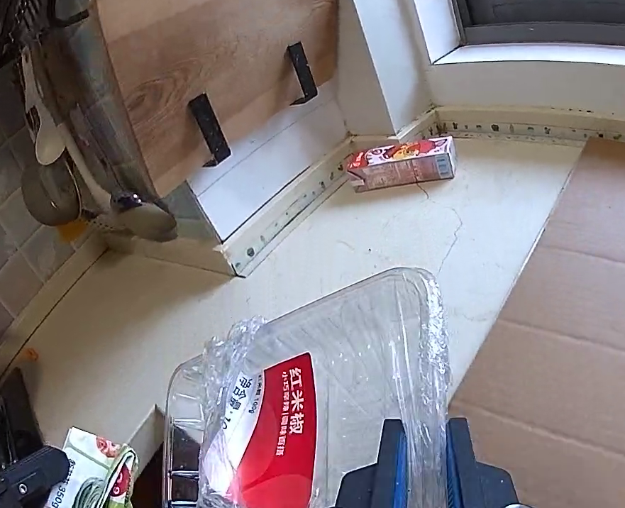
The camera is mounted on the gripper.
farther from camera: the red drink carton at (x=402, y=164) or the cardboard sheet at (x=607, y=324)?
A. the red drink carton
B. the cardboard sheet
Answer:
A
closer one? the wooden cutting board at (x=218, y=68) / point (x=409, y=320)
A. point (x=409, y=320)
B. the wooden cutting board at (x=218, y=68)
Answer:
A
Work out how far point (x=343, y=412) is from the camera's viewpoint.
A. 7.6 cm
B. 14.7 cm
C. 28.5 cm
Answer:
B
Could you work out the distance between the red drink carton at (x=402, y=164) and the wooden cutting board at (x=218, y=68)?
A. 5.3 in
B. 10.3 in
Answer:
B
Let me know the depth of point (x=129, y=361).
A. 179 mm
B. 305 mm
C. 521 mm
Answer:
C
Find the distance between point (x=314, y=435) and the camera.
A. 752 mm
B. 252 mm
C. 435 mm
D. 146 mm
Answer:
D
